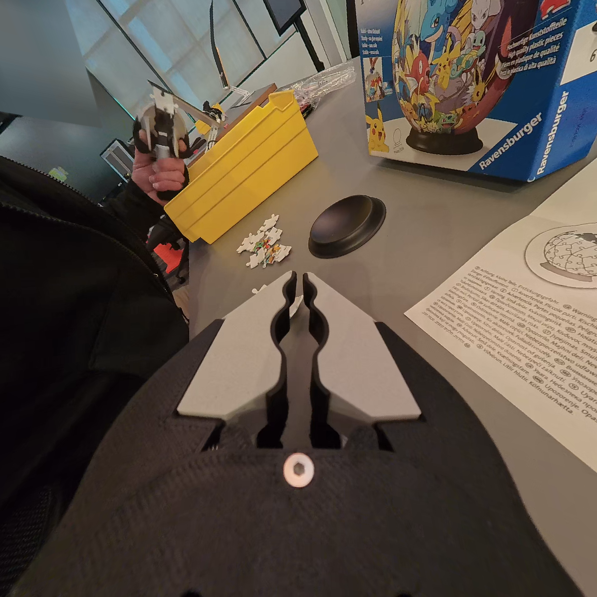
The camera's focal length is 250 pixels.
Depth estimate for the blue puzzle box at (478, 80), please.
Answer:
16.7 centimeters
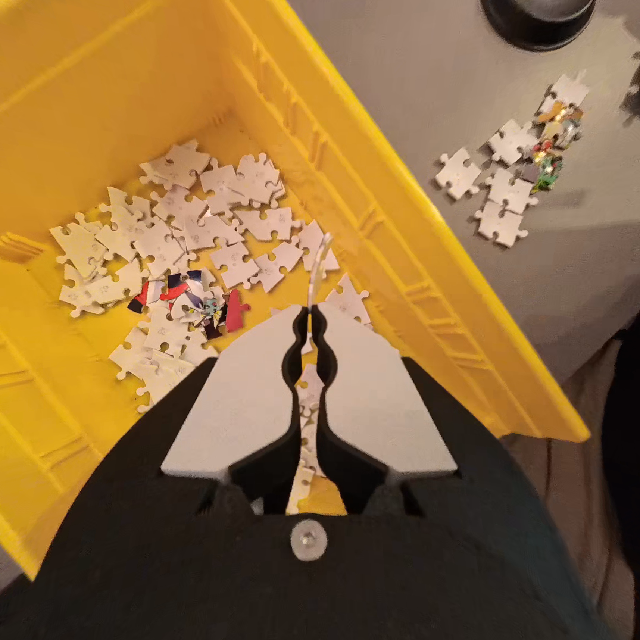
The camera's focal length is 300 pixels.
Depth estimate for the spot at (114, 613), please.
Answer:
3.9 centimeters
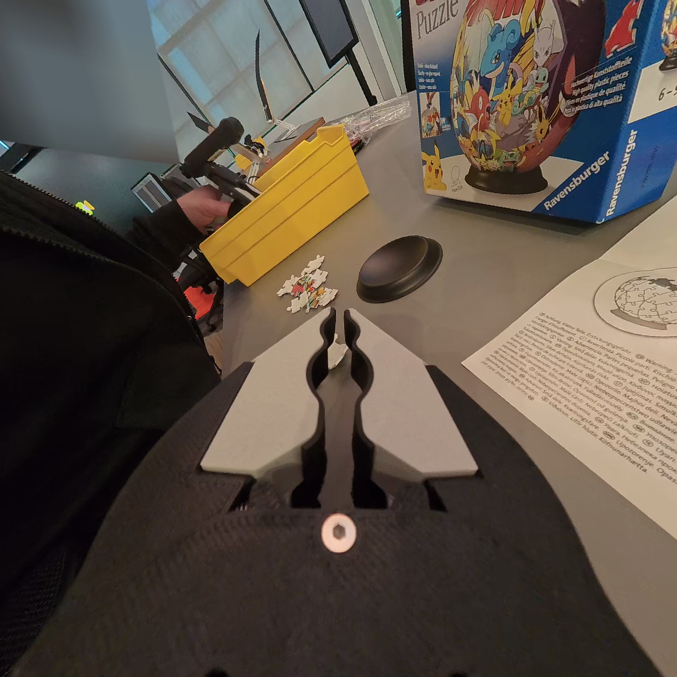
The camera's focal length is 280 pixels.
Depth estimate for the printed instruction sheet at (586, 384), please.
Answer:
13.7 centimeters
